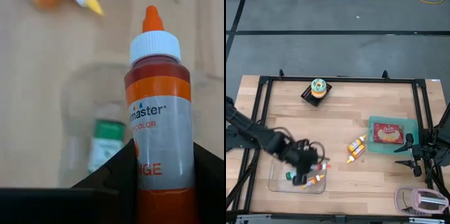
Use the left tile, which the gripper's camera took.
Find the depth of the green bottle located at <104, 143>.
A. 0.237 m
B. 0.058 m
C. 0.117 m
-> A
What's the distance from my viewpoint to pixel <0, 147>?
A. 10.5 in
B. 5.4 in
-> A
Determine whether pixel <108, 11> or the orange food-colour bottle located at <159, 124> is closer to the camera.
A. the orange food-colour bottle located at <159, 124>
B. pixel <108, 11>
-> A
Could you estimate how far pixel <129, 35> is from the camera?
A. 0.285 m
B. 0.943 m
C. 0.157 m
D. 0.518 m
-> A
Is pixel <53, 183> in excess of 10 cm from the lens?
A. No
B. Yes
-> B
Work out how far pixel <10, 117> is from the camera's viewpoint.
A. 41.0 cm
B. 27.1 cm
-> B
